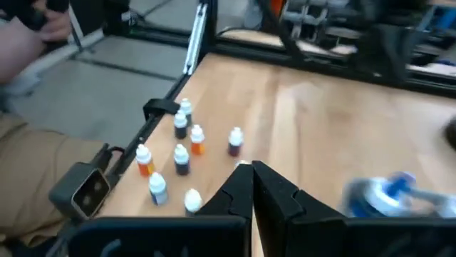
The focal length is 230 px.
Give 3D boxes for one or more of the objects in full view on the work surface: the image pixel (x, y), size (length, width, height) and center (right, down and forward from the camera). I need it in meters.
- small dropper bottle: [157, 185]; [0.016, 0.015, 0.045]; [-0.078, 0.071, 0.262] m
- small dropper bottle: [182, 156]; [0.016, 0.013, 0.046]; [-0.058, 0.042, 0.293] m
- small dropper bottle: [180, 121]; [0.016, 0.015, 0.041]; [-0.069, -0.003, 0.343] m

